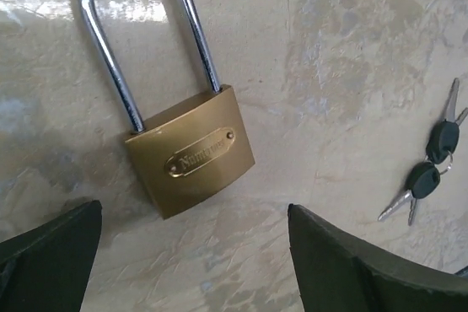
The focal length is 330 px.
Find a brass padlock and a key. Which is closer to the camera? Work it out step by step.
Brass padlock: pixel (190, 150), depth ≈ 15.2 cm
Key: pixel (423, 177), depth ≈ 27.1 cm
Comparison: 15.2 < 27.1
Closer to the camera: brass padlock
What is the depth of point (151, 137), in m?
0.142
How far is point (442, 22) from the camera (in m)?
0.241
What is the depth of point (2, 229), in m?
0.136
